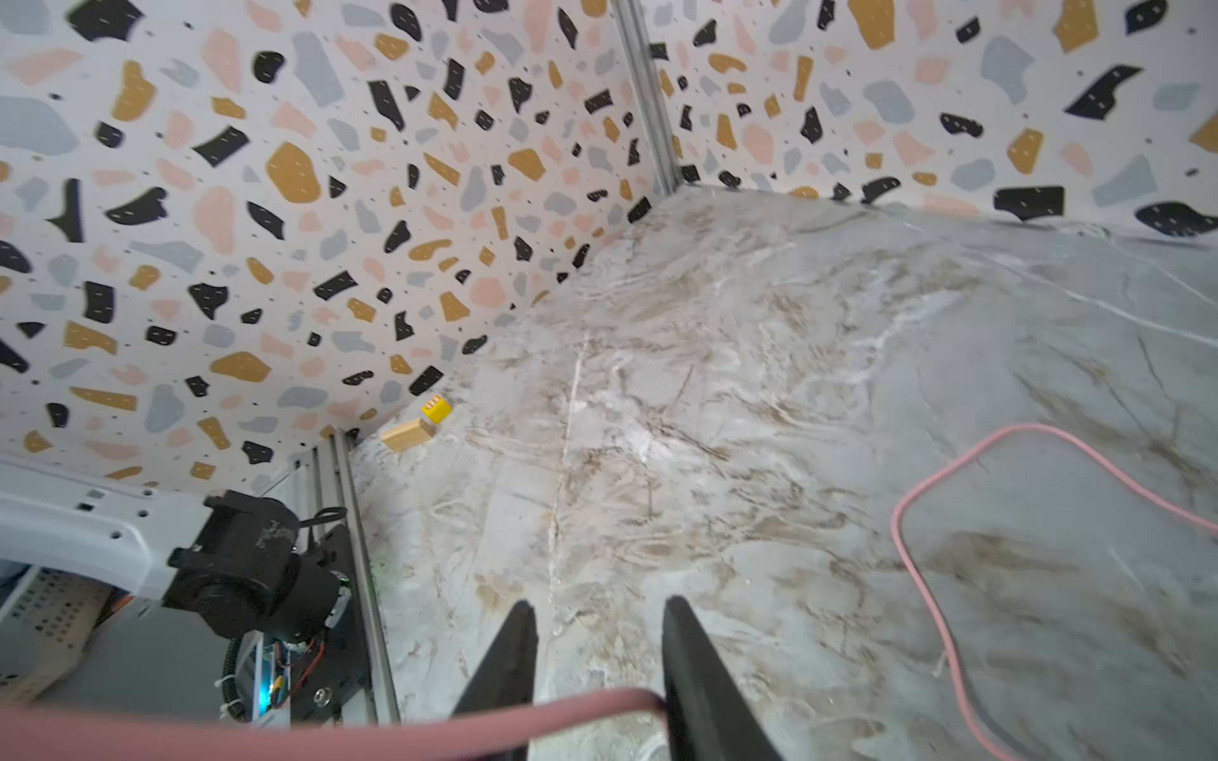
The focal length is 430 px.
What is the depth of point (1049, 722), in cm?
21.4
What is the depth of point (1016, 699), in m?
0.223
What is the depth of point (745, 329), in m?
0.480
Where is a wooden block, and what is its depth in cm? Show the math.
Position in the image: (416, 432)
Endpoints: (384, 443), (433, 425)
Size in the image = √((433 − 384)² + (443 − 425)²) = 52 px
Real size ≈ 7.0 cm
Distance from the camera = focal length × real size ÷ size in the image = 430 × 7.0 ÷ 52 = 57.9 cm
